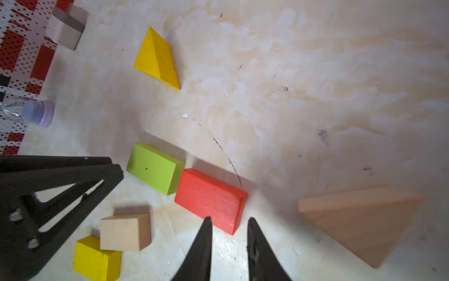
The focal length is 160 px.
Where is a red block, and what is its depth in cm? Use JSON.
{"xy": [204, 195], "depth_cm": 13.1}
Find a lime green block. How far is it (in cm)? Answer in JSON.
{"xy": [152, 165], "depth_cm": 15.8}
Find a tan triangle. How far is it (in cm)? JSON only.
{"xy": [365, 219], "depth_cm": 8.1}
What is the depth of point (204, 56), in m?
0.166
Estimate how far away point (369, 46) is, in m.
0.113
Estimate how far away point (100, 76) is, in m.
0.232
